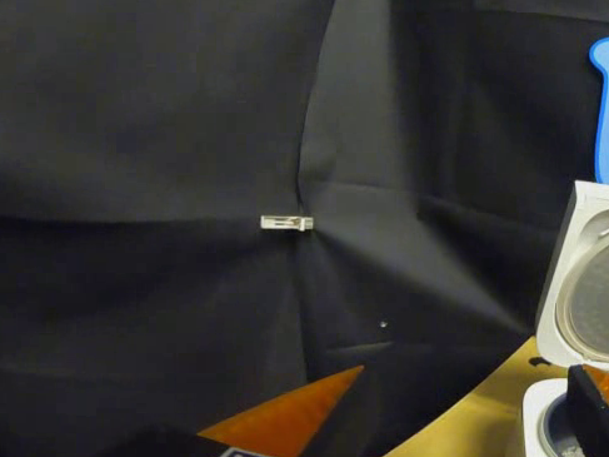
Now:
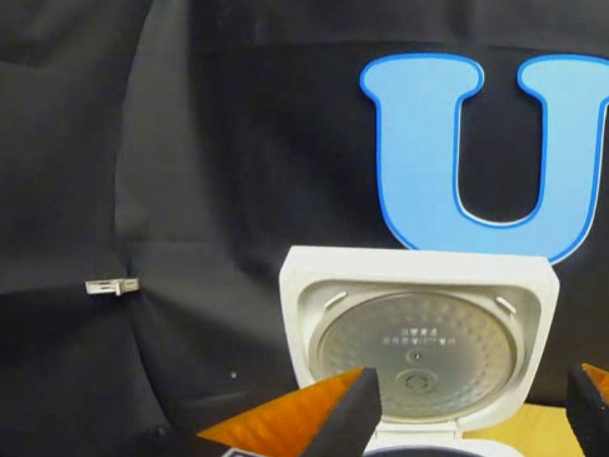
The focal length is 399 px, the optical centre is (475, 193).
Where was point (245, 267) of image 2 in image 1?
[424, 216]
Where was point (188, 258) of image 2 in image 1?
[368, 202]
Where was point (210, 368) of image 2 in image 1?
[357, 317]
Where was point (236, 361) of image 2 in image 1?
[389, 310]
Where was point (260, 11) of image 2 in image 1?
out of view
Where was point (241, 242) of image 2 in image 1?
[427, 191]
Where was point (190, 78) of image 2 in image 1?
[393, 32]
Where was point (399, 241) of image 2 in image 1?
hidden
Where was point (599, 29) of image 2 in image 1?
out of view
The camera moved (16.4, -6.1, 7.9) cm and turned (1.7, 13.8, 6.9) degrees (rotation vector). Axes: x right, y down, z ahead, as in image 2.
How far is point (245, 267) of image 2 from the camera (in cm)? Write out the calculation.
Match in image 1: (424, 216)
Lens distortion: too large to triangulate
Depth: about 65.3 cm
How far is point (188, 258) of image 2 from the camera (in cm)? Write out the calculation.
Match in image 1: (368, 202)
Lens distortion: too large to triangulate
Depth: about 59.4 cm
